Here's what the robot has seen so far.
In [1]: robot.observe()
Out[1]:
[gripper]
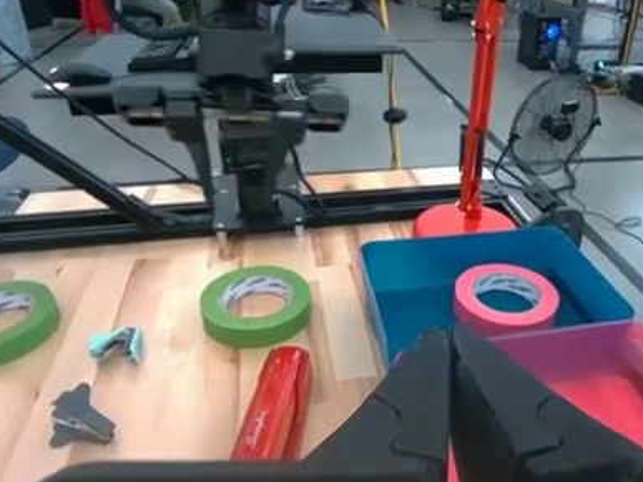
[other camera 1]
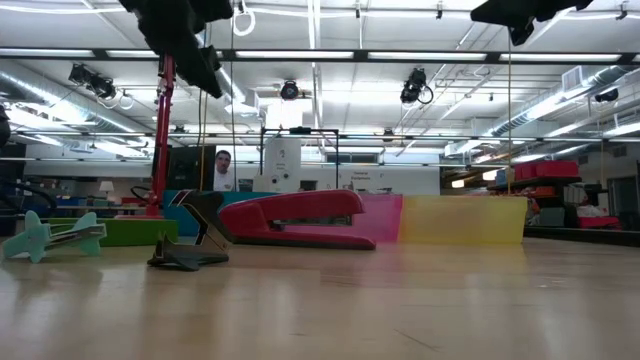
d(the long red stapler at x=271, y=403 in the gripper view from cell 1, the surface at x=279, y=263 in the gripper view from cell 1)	295 millimeters
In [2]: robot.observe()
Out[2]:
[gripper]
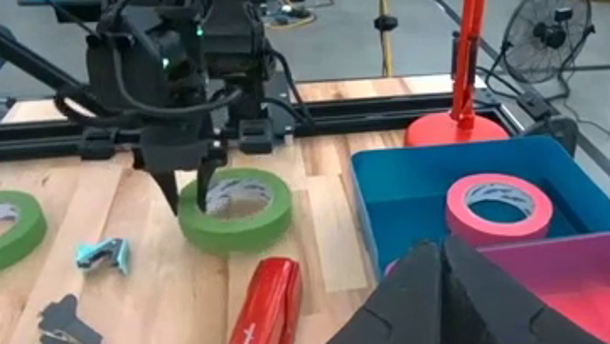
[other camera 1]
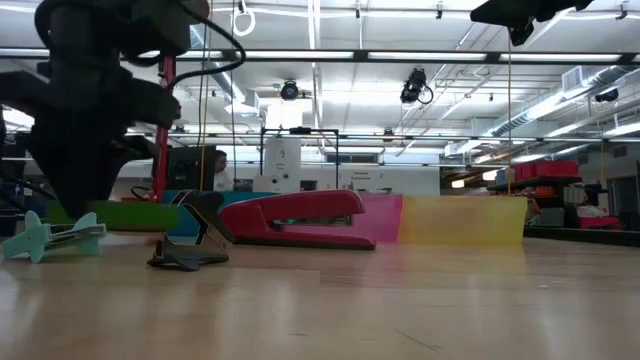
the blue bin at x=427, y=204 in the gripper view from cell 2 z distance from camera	641 millimeters
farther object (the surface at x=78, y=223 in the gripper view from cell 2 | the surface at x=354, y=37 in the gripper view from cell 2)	the surface at x=354, y=37 in the gripper view from cell 2
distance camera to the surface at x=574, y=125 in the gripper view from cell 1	2594 millimeters
